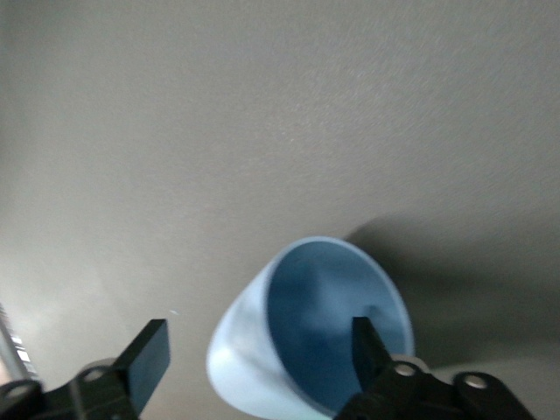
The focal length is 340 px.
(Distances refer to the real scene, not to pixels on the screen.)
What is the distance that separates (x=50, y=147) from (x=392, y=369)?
445 millimetres

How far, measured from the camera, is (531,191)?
0.420 feet

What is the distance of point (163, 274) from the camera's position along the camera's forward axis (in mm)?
319

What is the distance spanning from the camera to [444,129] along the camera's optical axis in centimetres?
14.0

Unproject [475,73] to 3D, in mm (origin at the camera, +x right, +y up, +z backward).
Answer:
(74, 53, -128)

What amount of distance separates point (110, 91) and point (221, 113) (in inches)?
5.29

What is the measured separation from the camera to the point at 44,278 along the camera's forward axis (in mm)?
582

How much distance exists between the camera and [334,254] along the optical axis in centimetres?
17.0

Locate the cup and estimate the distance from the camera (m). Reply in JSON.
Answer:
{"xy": [255, 332], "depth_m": 0.136}

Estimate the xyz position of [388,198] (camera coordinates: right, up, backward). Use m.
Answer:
(0.051, 0.008, -0.163)

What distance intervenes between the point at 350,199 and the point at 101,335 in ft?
1.53

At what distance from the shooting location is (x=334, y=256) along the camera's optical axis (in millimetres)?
171

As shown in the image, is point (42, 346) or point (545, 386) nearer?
point (545, 386)

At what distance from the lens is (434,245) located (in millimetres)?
156

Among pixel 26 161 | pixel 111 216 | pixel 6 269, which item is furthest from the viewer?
pixel 6 269

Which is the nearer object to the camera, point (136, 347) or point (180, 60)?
point (136, 347)

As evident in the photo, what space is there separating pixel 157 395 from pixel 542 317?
1.385ft

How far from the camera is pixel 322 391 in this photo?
0.16m
